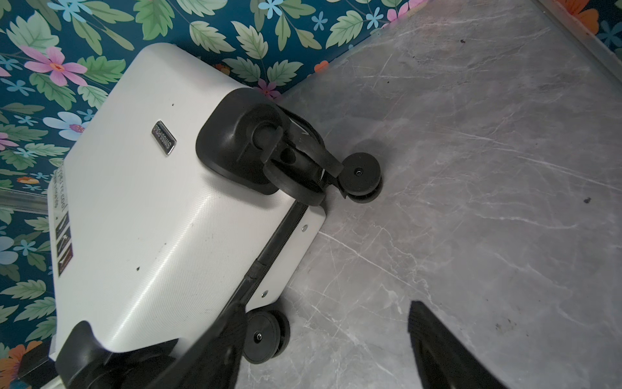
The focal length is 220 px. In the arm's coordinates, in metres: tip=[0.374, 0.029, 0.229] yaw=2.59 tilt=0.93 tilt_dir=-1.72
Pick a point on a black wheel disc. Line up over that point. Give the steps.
Black wheel disc: at (262, 341)
Spot straight below the gripper: (402, 289)
Gap right in the image: about -0.174 m
Gap up in the image: about -0.059 m
Image right, in the arm's axes = (cos(yaw), sin(yaw)) = (cos(2.59), sin(2.59)) = (-0.852, 0.524)
Image up, in the arm's axes = (-sin(yaw), cos(yaw)) = (-0.524, -0.852)
Move = gap right * image right + gap up * image up = -0.174 * (-0.852, 0.524) + (-0.059) * (-0.524, -0.852) = (0.179, -0.041) m
Goal = tip + move = (0.374, 0.029) + (0.179, -0.041) = (0.553, -0.012) m
Distance to move = sqrt(0.179^2 + (-0.041)^2) = 0.184 m
Lined up before the move (within 0.02 m)? 0.184 >= 0.02, so no
